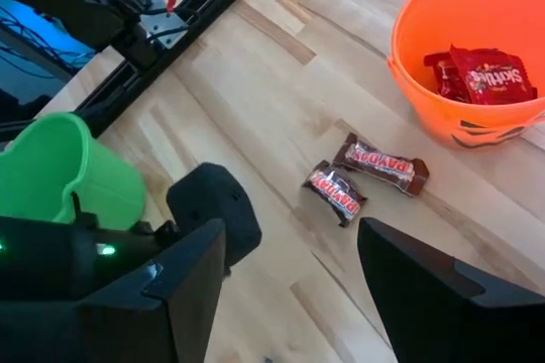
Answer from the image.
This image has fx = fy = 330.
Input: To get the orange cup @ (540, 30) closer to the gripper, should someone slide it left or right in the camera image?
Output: left
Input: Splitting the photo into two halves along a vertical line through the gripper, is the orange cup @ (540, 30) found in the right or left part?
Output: right
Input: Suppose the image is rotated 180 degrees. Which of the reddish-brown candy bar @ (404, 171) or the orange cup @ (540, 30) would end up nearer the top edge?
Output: the reddish-brown candy bar
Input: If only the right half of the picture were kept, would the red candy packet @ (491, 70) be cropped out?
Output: no
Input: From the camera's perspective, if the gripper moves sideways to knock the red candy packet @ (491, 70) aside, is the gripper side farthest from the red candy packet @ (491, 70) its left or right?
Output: left
